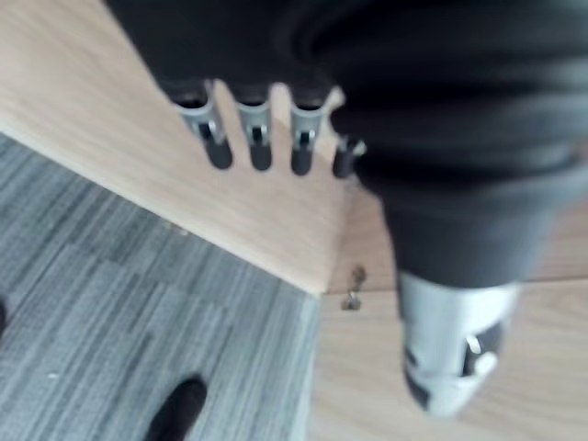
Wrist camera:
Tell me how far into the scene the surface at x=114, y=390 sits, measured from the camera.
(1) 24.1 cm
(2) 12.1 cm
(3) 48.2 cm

3

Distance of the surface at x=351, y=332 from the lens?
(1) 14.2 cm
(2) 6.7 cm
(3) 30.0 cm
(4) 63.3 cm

4

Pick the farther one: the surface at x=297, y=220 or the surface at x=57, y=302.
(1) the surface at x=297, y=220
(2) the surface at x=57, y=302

1

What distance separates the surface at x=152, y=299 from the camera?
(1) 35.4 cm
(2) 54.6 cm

2

